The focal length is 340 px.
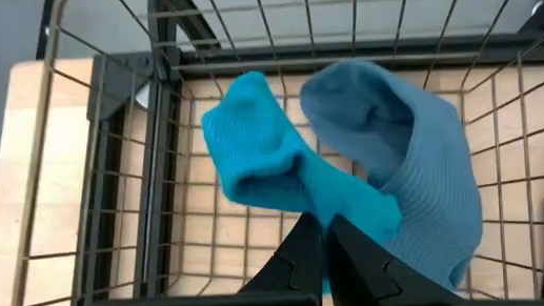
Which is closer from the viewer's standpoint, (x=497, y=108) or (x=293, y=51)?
(x=497, y=108)

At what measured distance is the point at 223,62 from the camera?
0.979 ft

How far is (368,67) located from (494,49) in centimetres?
11.5

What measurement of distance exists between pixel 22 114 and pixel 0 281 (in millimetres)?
151

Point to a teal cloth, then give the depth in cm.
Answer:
(268,163), 10.3 cm

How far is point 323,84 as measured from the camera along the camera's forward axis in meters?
0.247

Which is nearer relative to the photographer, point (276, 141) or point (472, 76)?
point (276, 141)

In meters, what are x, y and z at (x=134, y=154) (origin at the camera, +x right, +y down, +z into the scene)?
(-0.117, 0.001, 0.297)

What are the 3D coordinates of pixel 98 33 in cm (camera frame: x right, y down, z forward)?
(-65.8, -45.5, 134.2)

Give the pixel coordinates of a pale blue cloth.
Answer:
[420,185]

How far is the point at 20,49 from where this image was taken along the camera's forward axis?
4.662ft

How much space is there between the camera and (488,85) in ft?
0.854

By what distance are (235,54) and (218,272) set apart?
0.181 metres

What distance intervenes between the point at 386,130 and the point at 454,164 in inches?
2.55

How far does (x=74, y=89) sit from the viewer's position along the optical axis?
12.52 inches

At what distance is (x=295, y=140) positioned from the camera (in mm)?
105

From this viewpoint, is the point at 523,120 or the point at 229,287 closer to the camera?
the point at 523,120

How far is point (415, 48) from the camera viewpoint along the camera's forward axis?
0.265m

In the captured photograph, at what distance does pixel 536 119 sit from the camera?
248mm
